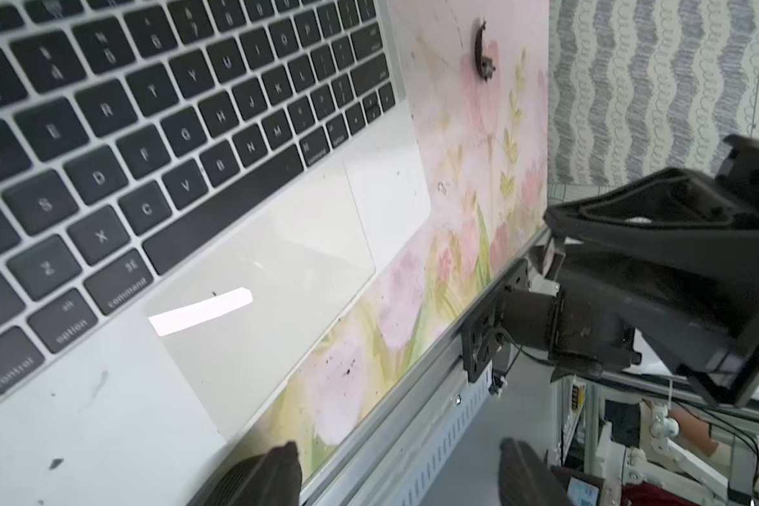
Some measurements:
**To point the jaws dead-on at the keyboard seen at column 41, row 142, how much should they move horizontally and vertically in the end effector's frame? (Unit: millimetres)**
119 left and 46 up

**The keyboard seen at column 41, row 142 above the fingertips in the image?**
yes

